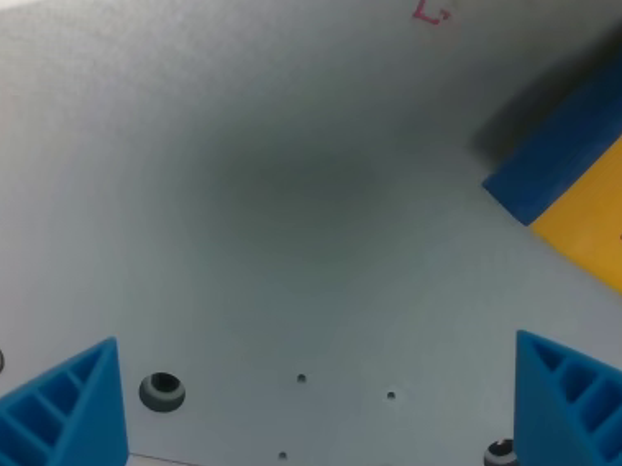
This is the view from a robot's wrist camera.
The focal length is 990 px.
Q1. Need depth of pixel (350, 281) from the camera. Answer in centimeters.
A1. 40.5

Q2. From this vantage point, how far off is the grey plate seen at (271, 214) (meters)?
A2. 0.394

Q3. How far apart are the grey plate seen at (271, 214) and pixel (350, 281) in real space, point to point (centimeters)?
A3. 4.3

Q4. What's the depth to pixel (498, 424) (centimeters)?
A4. 43.1

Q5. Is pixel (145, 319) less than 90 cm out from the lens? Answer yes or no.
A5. Yes

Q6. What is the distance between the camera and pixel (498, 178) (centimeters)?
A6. 36.3

